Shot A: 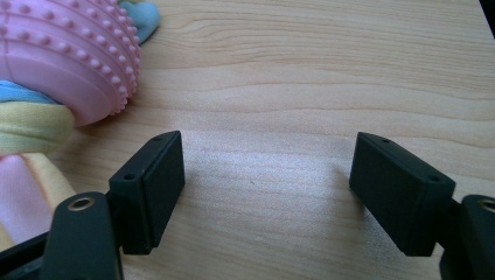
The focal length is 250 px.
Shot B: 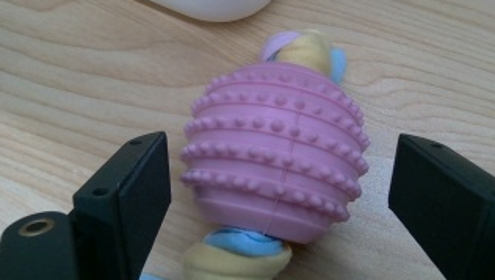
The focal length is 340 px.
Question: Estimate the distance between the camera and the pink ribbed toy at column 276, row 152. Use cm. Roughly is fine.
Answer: 9 centimeters

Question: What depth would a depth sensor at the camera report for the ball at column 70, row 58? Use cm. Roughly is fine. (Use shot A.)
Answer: 8 centimeters

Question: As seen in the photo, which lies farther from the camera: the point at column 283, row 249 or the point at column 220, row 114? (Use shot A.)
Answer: the point at column 220, row 114

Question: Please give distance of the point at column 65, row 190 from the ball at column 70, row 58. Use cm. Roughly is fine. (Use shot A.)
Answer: 4 centimeters

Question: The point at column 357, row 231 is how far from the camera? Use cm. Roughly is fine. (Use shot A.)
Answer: 9 centimeters

